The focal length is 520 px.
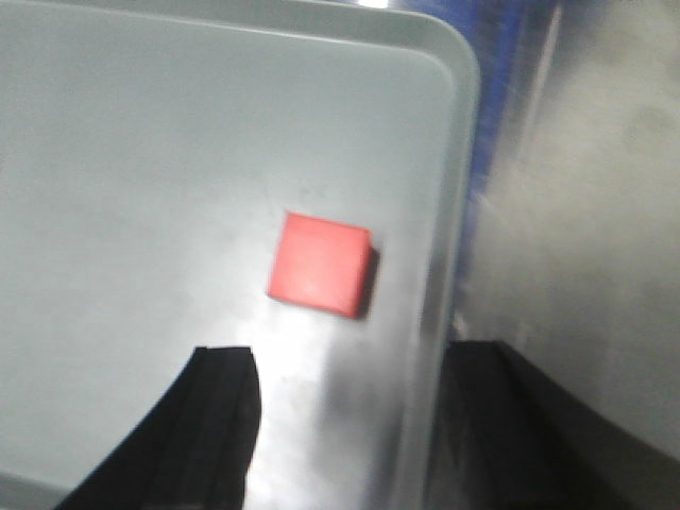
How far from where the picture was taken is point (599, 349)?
0.750 ft

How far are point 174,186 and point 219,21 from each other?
0.09 m

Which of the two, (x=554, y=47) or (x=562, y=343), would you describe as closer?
(x=562, y=343)

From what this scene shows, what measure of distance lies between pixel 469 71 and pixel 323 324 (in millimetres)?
135

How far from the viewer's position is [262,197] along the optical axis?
0.825 ft

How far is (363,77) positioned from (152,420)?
208 mm

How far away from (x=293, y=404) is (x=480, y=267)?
104mm

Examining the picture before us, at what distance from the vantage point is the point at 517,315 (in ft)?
0.77

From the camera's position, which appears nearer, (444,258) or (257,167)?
(444,258)

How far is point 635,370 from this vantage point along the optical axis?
226mm

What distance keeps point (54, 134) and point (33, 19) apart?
6.8 cm

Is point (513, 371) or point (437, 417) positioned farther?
point (437, 417)

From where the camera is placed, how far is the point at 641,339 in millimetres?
228

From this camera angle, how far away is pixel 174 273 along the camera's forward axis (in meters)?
0.25

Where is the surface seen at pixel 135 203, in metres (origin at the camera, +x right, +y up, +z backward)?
(-0.100, 0.017, -0.255)

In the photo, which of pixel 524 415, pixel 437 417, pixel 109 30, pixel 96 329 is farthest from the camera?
pixel 109 30

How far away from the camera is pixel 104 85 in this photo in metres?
0.27

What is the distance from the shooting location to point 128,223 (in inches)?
9.96

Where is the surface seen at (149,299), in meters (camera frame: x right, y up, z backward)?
(-0.090, -0.028, -0.245)

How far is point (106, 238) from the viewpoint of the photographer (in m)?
0.25

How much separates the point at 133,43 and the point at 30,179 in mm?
86

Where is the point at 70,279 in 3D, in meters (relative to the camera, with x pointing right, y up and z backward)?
(-0.128, -0.020, -0.249)

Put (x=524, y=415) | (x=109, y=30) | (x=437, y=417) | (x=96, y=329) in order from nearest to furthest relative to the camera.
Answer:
(x=524, y=415) < (x=437, y=417) < (x=96, y=329) < (x=109, y=30)
